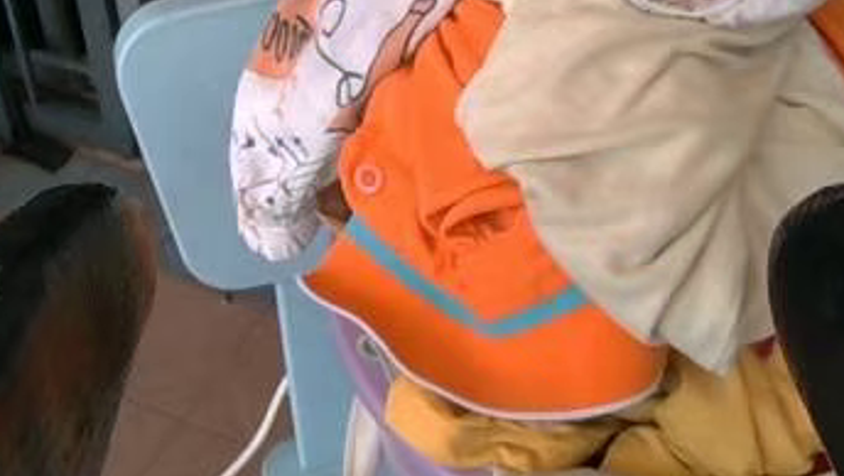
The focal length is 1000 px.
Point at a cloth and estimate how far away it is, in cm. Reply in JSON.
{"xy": [435, 266], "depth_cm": 35.7}
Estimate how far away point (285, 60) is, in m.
0.466
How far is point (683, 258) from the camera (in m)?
0.300
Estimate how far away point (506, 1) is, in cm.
36.1
